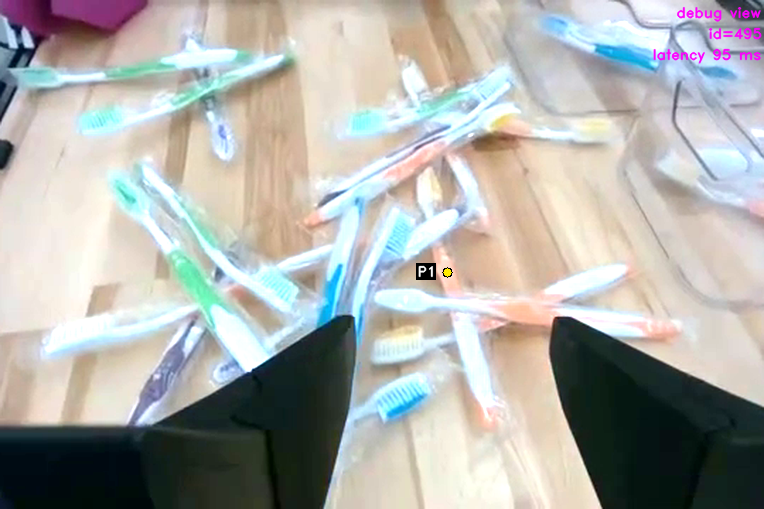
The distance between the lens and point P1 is 29.5 cm.
